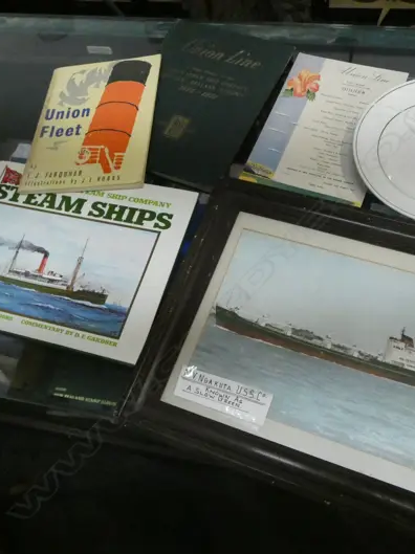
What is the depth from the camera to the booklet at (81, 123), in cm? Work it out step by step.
Opposite edges: (20, 192), (160, 55)
Real span parallel to the image plane ~ 25.8 cm
Span in the image = sqrt((160 - 20)**2 + (192 - 55)**2) = 196 px
Focal length ~ 530 px
Depth = focal length * real span / span in the image = 530 * 25.8 / 196 = 69.8 cm
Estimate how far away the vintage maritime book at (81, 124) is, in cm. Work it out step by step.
Opposite edges: (20, 192), (160, 55)
Real span parallel to the image plane ~ 25.8 cm
Span in the image = sqrt((160 - 20)**2 + (192 - 55)**2) = 196 px
Depth = focal length * real span / span in the image = 530 * 25.8 / 196 = 69.8 cm
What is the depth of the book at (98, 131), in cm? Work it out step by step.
Opposite edges: (19, 191), (159, 54)
Real span parallel to the image plane ~ 25.9 cm
Span in the image = sqrt((159 - 19)**2 + (191 - 54)**2) = 196 px
Depth = focal length * real span / span in the image = 530 * 25.9 / 196 = 70.0 cm
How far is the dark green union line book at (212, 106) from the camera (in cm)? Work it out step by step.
Opposite edges: (226, 25), (178, 182)
Real span parallel to the image plane ~ 24.3 cm
Span in the image = sqrt((226 - 178)**2 + (182 - 25)**2) = 164 px
Depth = focal length * real span / span in the image = 530 * 24.3 / 164 = 78.5 cm
